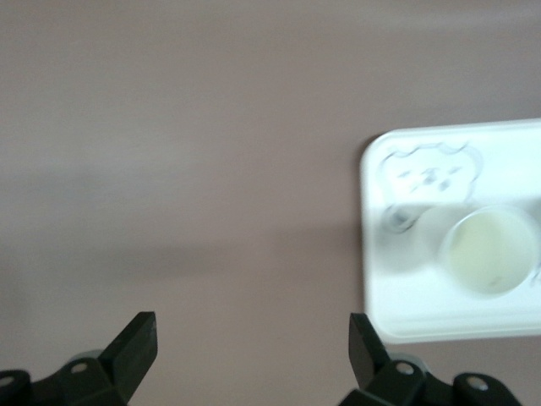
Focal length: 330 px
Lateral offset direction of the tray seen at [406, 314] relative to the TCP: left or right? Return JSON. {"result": "right"}
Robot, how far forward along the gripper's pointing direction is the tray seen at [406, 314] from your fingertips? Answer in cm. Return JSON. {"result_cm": 18.3}
